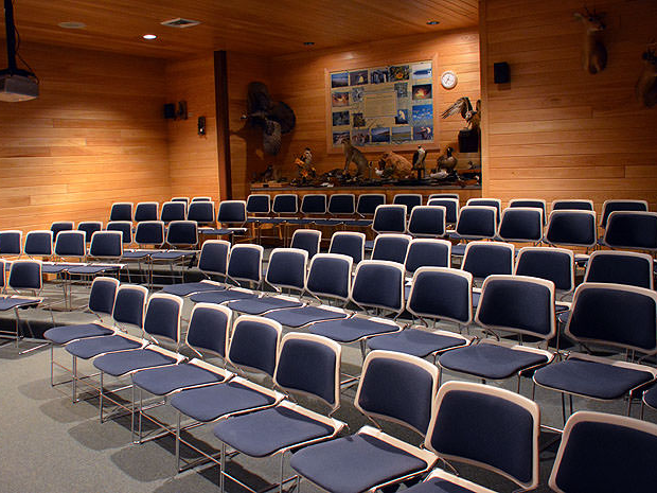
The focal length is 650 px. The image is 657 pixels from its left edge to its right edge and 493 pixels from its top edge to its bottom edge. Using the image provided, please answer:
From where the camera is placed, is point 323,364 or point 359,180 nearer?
point 323,364

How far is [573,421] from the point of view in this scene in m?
2.40

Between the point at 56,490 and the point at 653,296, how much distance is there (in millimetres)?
3488

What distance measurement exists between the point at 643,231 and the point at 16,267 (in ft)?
20.4

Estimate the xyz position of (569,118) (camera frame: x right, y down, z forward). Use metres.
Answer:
(2.90, -1.54, 7.83)

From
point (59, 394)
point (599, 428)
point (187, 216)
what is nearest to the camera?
point (599, 428)

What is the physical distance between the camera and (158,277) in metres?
8.62

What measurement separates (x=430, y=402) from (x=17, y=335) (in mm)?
4960

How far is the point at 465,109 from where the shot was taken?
9.62 m

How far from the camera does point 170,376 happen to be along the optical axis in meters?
4.00

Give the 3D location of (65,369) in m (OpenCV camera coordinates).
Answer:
(-2.23, 1.04, 5.43)

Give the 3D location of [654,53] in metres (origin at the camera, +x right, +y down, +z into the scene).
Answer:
(3.62, -2.14, 7.24)

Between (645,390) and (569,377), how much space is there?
39 centimetres

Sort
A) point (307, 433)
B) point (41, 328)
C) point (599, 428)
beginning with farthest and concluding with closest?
1. point (41, 328)
2. point (307, 433)
3. point (599, 428)

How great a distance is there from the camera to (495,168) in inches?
329

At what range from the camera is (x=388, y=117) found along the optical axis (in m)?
10.9

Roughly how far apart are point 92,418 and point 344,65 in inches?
324

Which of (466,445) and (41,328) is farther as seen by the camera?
(41,328)

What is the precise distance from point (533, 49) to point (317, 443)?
6.40m

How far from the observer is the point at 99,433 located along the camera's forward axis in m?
4.29

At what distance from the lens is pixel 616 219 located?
20.0 feet

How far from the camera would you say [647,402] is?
10.4 feet

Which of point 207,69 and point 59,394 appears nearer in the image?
point 59,394
